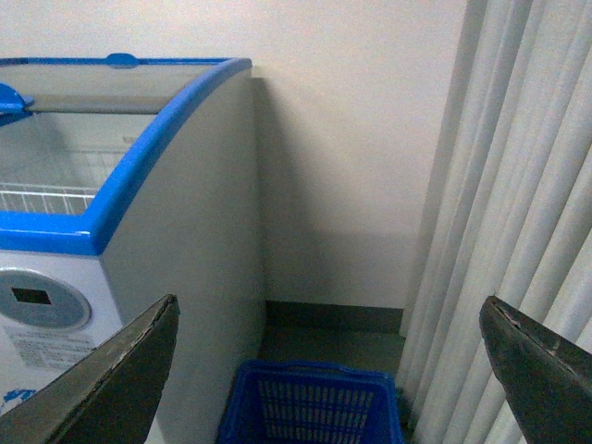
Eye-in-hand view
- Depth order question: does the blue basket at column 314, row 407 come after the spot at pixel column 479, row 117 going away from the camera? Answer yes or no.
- Yes
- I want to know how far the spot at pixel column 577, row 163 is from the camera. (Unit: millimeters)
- 340 millimeters
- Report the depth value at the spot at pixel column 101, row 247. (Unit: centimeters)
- 29.8 centimeters
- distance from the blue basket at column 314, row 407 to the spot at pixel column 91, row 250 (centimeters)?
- 66.8 centimeters
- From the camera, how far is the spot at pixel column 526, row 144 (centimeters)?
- 41.3 centimeters
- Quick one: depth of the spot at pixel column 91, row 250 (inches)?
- 11.5 inches
